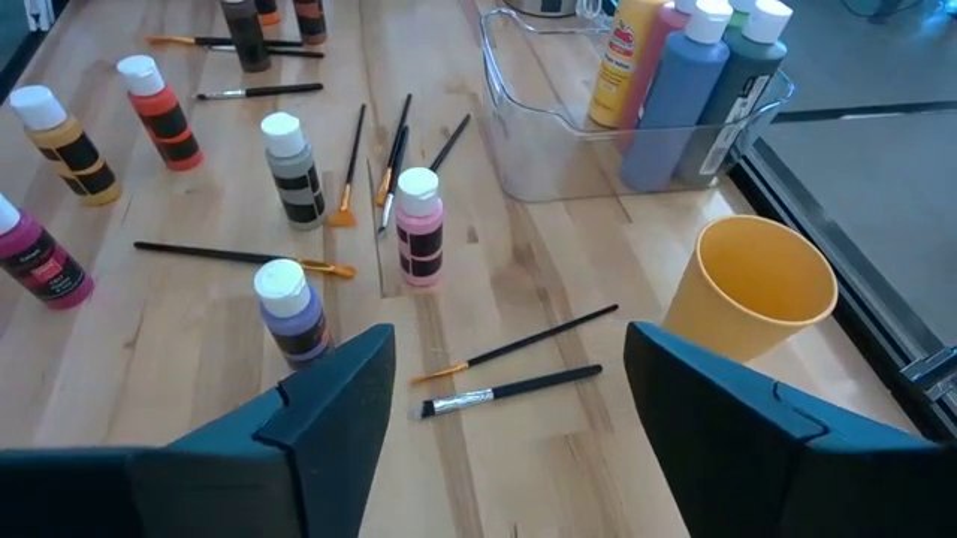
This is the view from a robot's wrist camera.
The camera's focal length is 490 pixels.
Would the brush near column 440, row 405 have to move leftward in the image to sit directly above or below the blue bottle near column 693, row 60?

no

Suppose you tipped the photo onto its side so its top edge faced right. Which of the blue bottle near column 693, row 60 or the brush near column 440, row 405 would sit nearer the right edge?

the blue bottle

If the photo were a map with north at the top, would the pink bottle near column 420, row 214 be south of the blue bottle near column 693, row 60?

yes

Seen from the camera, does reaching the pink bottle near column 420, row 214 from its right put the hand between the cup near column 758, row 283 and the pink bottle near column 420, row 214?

yes

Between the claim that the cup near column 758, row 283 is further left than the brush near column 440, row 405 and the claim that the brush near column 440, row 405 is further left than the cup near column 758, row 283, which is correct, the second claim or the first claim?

the second claim

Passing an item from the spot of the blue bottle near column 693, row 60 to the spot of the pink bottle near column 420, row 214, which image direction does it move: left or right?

left

